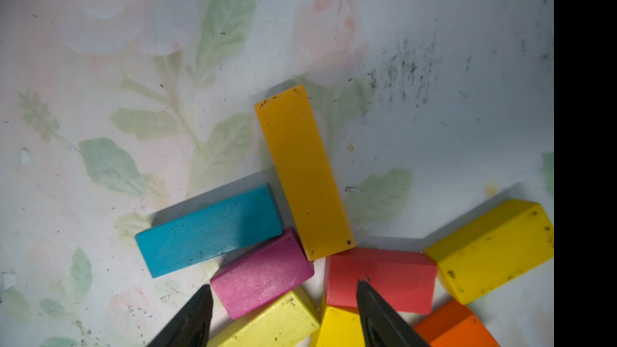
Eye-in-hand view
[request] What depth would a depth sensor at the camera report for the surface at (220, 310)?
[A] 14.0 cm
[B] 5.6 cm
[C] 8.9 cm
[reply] A
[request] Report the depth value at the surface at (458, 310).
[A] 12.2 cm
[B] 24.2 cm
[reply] A
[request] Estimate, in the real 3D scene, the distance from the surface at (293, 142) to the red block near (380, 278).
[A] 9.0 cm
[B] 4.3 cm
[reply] A
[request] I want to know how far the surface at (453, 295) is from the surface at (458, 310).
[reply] 1.5 cm
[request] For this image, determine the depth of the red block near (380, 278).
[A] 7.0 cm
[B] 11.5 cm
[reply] B
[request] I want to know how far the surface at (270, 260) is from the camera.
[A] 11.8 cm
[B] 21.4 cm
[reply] A
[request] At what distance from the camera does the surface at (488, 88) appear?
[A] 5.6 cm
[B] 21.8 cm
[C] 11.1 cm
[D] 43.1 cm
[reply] C
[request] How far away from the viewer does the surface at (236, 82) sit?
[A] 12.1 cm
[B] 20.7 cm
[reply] A
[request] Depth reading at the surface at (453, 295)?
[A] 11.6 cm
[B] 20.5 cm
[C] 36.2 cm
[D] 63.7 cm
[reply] A
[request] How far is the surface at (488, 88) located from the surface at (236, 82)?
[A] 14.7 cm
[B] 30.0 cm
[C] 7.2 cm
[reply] A
